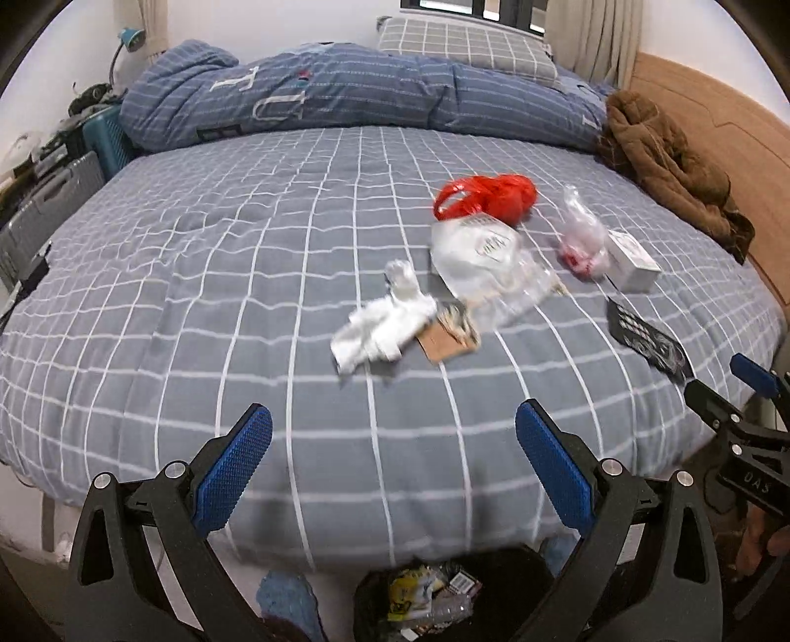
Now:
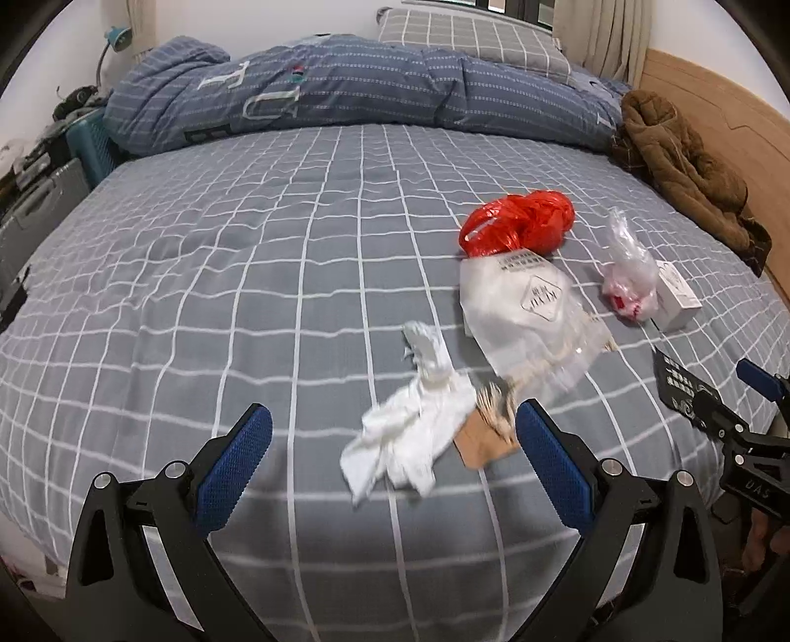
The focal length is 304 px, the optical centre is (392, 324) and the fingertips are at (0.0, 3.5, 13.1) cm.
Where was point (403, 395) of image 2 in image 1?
[380, 304]
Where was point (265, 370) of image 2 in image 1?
[276, 299]
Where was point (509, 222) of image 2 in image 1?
[474, 196]
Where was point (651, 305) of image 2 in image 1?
[603, 262]
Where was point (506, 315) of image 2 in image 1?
[463, 257]
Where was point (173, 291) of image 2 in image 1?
[201, 249]
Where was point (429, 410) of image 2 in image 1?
[398, 310]
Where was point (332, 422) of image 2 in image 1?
[327, 330]
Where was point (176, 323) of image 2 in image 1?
[205, 269]
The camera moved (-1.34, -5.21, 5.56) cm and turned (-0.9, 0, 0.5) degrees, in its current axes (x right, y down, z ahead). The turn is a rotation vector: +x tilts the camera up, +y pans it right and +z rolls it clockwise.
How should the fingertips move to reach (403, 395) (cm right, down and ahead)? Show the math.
Match in image 1: (380, 304)
Lens distortion: small
Corrected for the turn = (380, 304) rotated by (0.9, 0, -0.5) degrees = (380, 299)
Parallax in y = 299 - 395 = -96 px
Pixels from centre = 299 - 324 = -25 px
Depth = (focal length * move down - pixels from centre * move ahead) / parallax = (304 * (-5.21) - (-25) * 5.56) / (-96) = (-1583.84 - (-139)) / (-96) = -1444.84 / (-96) = 15.1 cm
Right of the camera = (x - centre x) * depth / focal length = (403 - 392) * 15.1 / 304 = 0.5 cm
Down from the camera = (y - centre y) * depth / focal length = (395 - 324) * 15.1 / 304 = 3.5 cm
Offset = (right, down, depth) - fingertips = (0.5, 3.5, 15.1) - (0.0, 3.5, 13.1) = (0.5, 0.0, 2.0) cm
Would the fingertips close on that exact spot? no
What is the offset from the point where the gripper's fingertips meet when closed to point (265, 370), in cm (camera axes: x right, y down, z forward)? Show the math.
Match in image 1: (276, 299)
Lens distortion: small
Corrected for the turn = (276, 299) rotated by (0.9, 0, -0.5) degrees = (276, 295)
Parallax in y = 295 - 370 = -75 px
Pixels from centre = 295 - 324 = -29 px
Depth = (focal length * move down - pixels from centre * move ahead) / parallax = (304 * (-5.21) - (-29) * 5.56) / (-75) = (-1583.84 - (-161.24)) / (-75) = -1422.6 / (-75) = 19.0 cm
Right of the camera ~ -8.5 cm
Down from the camera ~ 3.0 cm
Offset = (right, down, depth) - fingertips = (-8.5, 3.0, 19.0) - (0.0, 3.5, 13.1) = (-8.5, -0.5, 5.9) cm
Would the fingertips close on that exact spot? no
